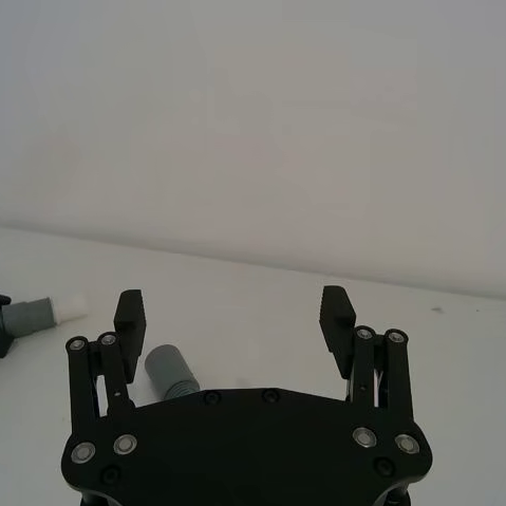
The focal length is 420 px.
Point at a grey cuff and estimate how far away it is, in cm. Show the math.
Position in the image: (169, 370)
Edges: (150, 382), (187, 364)
Size in pixels = sqrt((187 - 150)**2 + (382 - 364)**2) = 41 px
Real size ~ 2.7 cm
Depth = focal length * real size / size in pixels = 420 * 2.7 / 41 = 27.7 cm
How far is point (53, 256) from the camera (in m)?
0.47
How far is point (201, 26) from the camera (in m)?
0.36
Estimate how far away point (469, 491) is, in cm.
23.3
